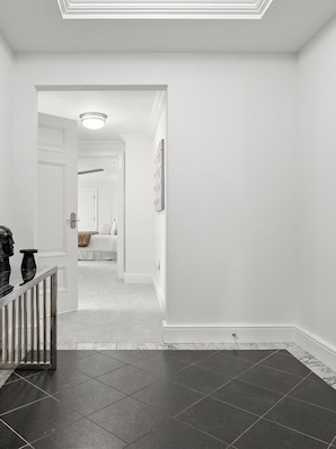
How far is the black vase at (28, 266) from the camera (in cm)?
231.4
